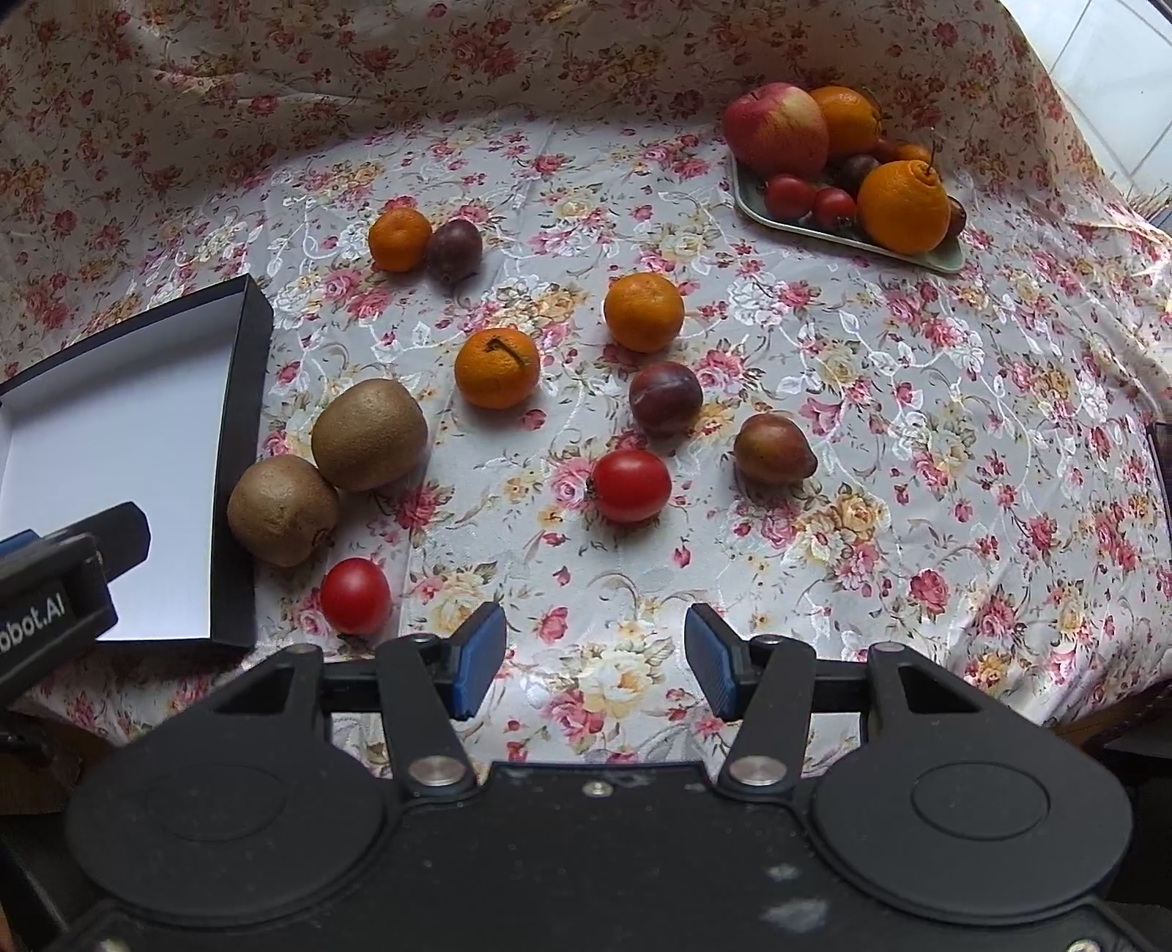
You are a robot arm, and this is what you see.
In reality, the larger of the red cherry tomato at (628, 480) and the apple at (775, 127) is the apple.
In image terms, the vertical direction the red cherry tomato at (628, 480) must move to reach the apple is up.
